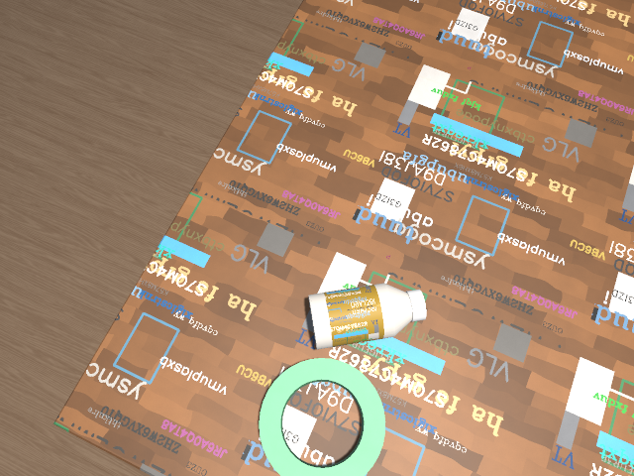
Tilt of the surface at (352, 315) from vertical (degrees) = 79
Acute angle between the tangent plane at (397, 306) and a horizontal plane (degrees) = 32
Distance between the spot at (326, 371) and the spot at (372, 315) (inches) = 2.7
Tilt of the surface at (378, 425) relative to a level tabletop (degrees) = 0
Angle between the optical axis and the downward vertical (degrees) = 20
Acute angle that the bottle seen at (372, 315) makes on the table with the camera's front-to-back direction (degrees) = 81
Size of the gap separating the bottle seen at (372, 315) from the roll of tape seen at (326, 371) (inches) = 0.3
